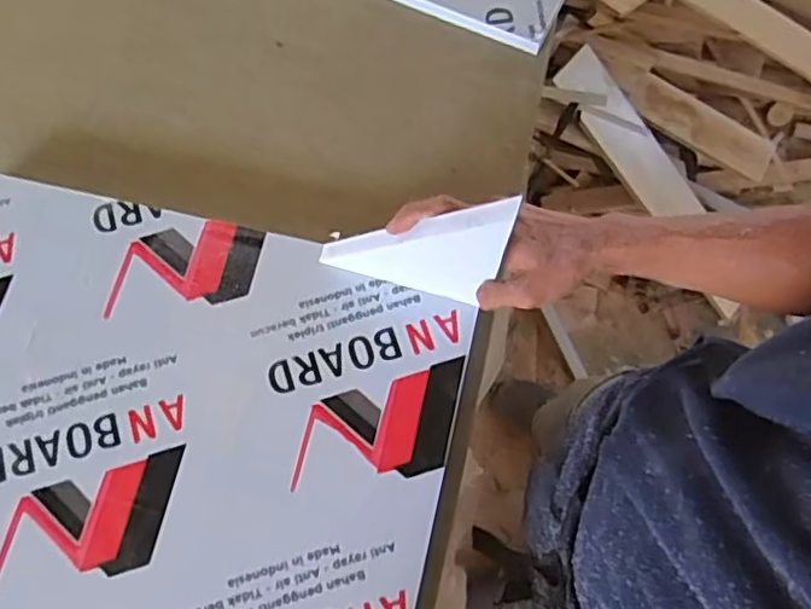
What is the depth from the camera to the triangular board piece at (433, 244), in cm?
56.2
